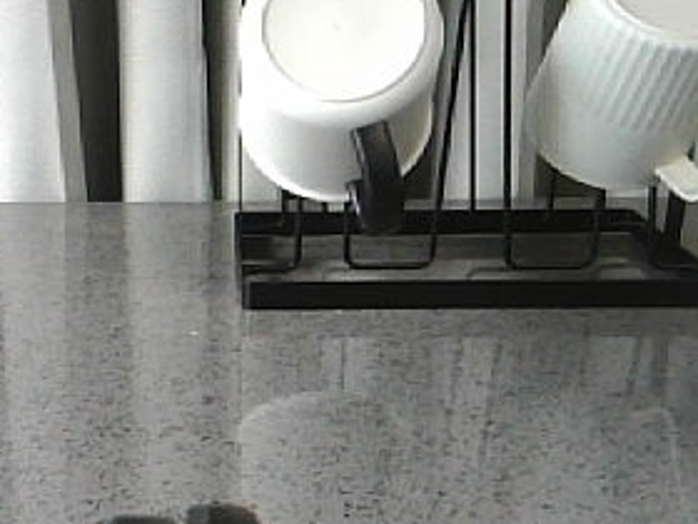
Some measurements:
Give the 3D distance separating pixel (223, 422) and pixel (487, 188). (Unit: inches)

13.9 inches.

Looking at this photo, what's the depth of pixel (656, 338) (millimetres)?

557 millimetres.

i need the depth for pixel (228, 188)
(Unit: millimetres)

779 millimetres.

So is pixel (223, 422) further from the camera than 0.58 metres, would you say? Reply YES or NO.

NO.

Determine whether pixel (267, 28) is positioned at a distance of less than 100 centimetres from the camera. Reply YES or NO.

YES.

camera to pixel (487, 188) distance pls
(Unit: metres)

0.767 metres.

